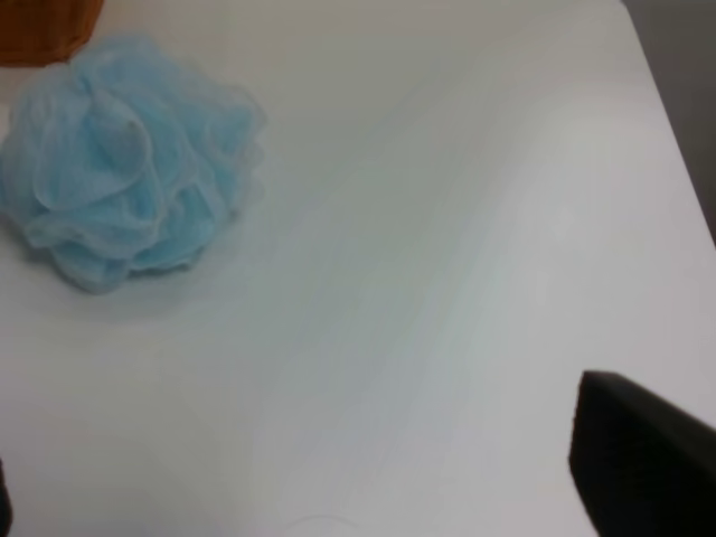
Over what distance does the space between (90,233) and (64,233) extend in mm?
12

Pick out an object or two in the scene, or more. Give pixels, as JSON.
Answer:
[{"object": "basket", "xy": [45, 27]}]

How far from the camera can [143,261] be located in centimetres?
32.3

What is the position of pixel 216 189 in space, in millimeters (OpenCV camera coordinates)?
(-68, -37, 333)

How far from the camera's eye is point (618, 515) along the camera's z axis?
0.10 metres

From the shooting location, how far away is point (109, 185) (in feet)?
0.94

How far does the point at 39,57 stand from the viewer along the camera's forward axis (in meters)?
0.39

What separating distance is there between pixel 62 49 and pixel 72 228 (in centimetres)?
15.6

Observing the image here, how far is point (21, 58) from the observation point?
39.1 cm

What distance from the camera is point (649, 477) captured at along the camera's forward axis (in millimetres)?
95

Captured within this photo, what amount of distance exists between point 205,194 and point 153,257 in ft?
0.13

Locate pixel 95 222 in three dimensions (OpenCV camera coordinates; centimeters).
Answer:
(-11.1, -1.8, 29.2)

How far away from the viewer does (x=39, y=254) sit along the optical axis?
1.148 feet

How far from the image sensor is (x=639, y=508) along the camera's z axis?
9.7 centimetres
